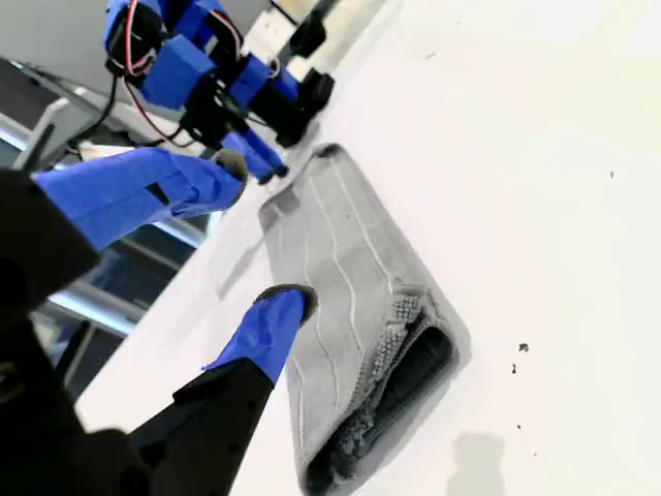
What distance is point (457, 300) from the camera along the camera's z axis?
0.21 metres

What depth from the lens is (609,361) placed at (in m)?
0.14

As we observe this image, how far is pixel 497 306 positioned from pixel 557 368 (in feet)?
0.12

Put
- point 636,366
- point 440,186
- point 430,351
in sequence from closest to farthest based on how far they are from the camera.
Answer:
point 636,366
point 430,351
point 440,186

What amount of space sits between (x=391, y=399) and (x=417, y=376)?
0.047 ft

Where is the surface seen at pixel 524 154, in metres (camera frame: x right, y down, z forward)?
(0.089, -0.044, 0.220)

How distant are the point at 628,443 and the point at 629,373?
2.0 cm

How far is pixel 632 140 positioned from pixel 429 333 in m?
0.11

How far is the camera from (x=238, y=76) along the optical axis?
542mm

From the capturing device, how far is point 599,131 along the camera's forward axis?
18.9cm

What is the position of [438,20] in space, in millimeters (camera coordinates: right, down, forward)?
(91, -199, 412)

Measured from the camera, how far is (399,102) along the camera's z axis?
1.256 feet

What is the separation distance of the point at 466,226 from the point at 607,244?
0.07m

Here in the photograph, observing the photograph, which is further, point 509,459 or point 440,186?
point 440,186

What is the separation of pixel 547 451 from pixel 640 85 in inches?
5.61

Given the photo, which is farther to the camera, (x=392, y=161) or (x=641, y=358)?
(x=392, y=161)

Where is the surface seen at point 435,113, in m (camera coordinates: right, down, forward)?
(0.069, -0.092, 0.318)

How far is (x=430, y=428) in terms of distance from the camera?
0.18 meters

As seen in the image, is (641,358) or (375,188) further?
(375,188)

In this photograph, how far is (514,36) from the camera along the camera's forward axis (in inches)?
11.16

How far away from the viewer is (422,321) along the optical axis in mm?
187

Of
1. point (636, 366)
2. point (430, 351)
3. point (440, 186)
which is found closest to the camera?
point (636, 366)

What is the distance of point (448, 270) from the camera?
223 mm
